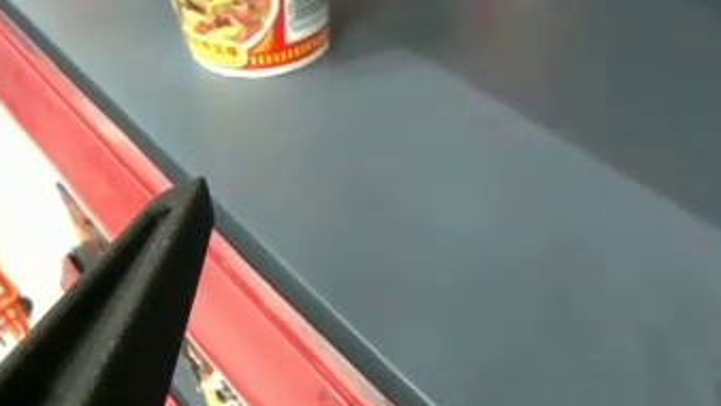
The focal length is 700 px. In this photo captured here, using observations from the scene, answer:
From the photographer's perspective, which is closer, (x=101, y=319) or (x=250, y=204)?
(x=101, y=319)

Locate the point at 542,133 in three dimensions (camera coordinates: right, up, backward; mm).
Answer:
(80, 31, -300)

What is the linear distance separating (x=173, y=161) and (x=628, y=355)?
19.8 cm

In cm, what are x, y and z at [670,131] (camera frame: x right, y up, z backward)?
(13.6, 3.2, -29.4)

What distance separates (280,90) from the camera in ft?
1.10

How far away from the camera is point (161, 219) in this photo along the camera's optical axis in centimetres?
11.4

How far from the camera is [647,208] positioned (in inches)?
10.36

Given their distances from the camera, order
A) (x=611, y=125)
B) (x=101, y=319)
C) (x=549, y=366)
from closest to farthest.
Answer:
(x=101, y=319), (x=549, y=366), (x=611, y=125)

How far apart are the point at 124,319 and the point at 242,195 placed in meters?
0.20

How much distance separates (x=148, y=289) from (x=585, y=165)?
0.730 feet

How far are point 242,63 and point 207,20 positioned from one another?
0.03 m

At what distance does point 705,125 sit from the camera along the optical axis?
0.966 feet

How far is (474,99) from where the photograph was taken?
1.053ft

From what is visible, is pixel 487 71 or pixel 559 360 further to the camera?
pixel 487 71

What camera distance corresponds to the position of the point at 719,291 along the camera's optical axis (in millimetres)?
232

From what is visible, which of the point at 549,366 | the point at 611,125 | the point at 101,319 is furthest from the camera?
the point at 611,125

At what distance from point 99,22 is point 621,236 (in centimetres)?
29.5

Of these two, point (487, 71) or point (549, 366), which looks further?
point (487, 71)

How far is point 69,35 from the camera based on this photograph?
1.266ft

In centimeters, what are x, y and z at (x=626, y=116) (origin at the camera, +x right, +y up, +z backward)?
(11.9, 3.9, -30.4)

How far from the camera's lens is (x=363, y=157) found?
0.976 ft

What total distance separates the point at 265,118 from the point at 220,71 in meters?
0.04

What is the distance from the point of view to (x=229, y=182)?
29.2 cm
